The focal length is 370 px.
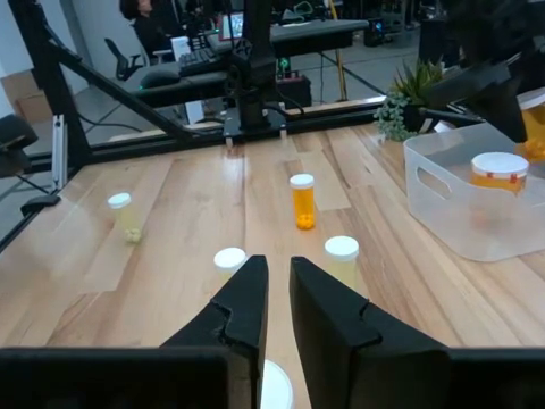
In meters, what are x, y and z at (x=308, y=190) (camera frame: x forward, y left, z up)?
(0.406, -0.038, 0.015)

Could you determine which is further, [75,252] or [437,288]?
[75,252]

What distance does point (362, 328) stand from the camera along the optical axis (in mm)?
66

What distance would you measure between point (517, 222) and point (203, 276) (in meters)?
0.29

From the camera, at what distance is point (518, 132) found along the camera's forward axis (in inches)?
15.27

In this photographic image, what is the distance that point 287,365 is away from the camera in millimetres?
276

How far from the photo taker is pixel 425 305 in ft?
1.03

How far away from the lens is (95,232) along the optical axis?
483 millimetres

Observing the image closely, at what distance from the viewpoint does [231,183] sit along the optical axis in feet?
1.87

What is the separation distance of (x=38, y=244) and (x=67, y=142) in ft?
0.97

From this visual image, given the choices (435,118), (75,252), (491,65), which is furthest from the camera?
(435,118)

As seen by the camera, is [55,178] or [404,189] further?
[55,178]

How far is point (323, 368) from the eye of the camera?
78mm

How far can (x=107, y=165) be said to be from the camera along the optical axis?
0.71 m

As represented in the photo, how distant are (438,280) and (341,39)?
33.42 inches

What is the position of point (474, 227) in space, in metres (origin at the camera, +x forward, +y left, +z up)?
(0.337, -0.178, -0.021)

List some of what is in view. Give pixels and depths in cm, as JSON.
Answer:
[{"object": "held bottle", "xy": [541, 117], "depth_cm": 39.5}, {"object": "bin", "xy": [477, 211], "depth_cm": 32.6}]

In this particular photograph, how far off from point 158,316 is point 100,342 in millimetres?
53
